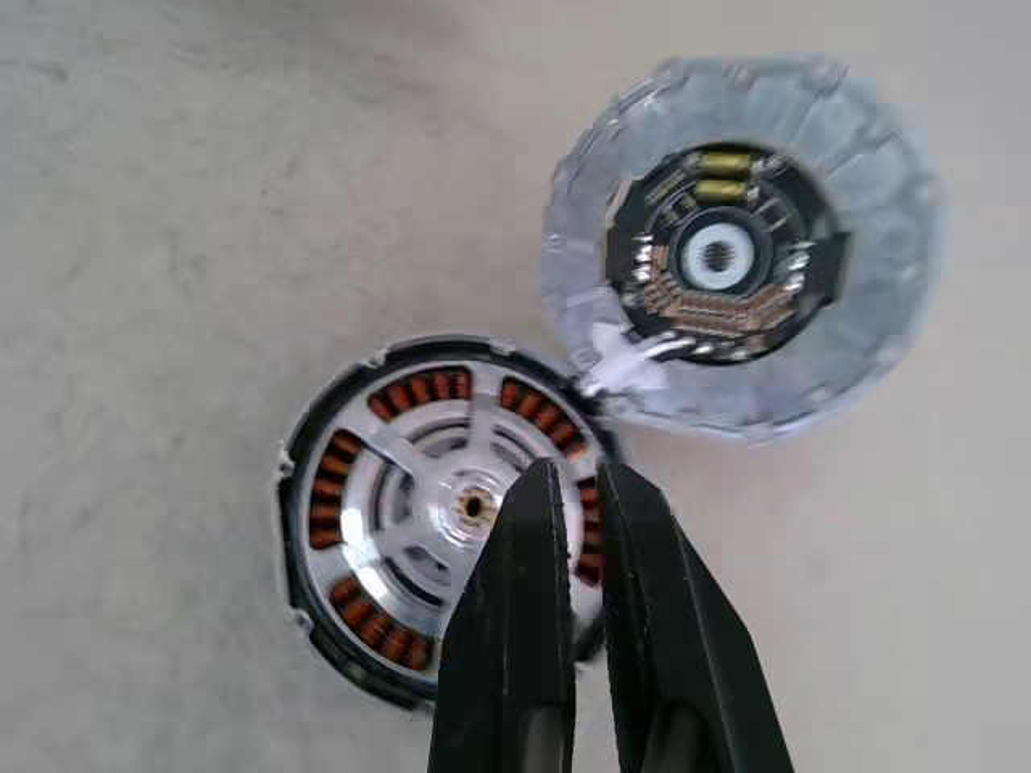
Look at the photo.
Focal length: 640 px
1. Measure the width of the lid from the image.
7.3 cm
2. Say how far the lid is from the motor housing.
9.9 cm
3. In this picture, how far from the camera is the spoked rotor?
12.5 cm
